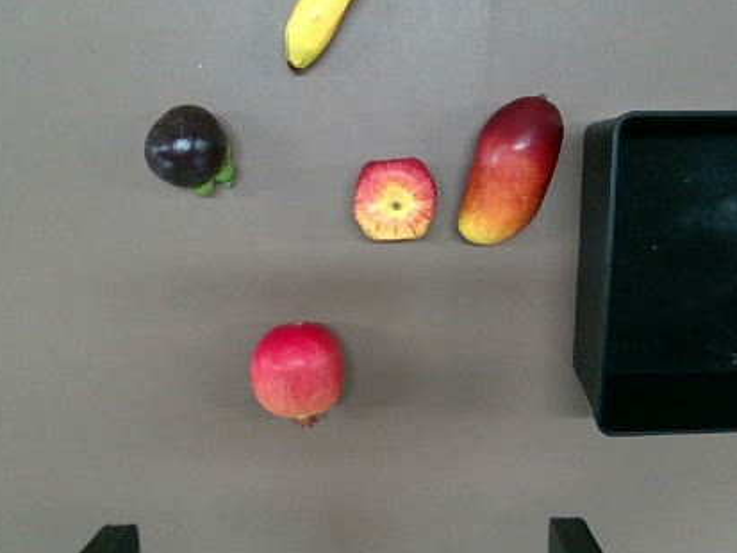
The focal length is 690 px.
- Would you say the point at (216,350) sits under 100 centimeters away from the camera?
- yep
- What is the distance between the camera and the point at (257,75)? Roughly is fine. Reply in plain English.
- Around 55 centimeters.
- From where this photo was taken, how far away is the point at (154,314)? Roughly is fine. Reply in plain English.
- Estimated at 60 centimeters.
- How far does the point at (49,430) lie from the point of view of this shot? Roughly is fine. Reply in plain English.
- Approximately 63 centimeters.
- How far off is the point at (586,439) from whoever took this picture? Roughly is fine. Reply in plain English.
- Close to 63 centimeters.
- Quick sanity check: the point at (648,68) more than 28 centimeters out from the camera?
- yep
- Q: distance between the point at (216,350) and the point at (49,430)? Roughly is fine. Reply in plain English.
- Estimated: 17 centimeters.
